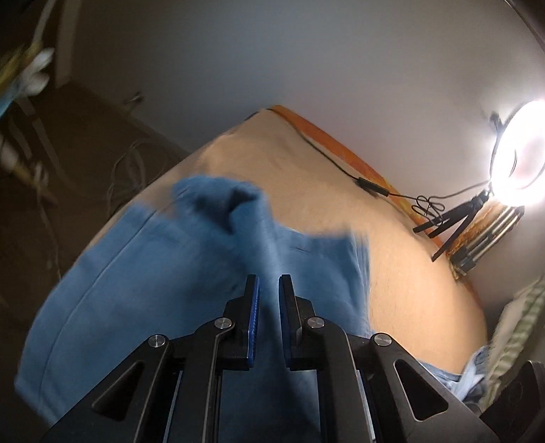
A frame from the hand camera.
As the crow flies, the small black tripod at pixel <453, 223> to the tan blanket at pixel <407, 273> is 210mm.
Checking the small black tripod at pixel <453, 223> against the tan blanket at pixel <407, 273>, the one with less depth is the tan blanket.
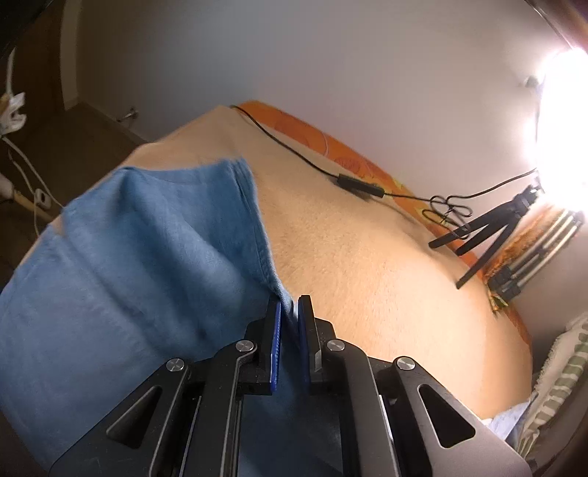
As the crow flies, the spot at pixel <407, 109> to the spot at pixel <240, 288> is 361mm.
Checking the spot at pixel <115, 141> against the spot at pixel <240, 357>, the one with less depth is the spot at pixel <240, 357>.
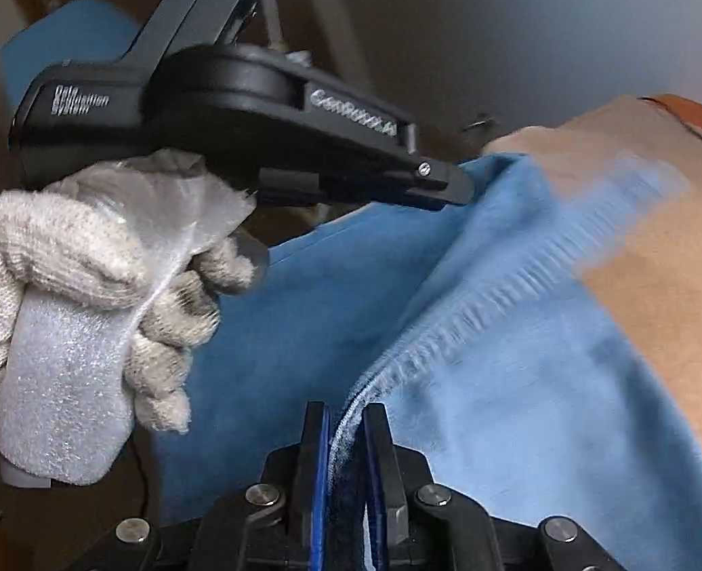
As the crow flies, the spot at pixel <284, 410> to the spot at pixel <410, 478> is 99mm.
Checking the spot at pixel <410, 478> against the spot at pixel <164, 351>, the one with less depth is the spot at pixel <410, 478>.
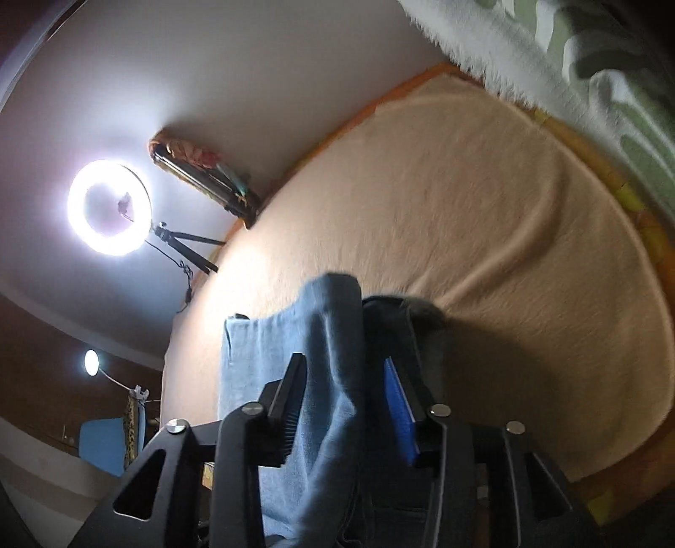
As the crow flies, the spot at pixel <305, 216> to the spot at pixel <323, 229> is 64mm.
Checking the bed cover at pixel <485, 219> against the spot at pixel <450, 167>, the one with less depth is the bed cover at pixel <485, 219>.
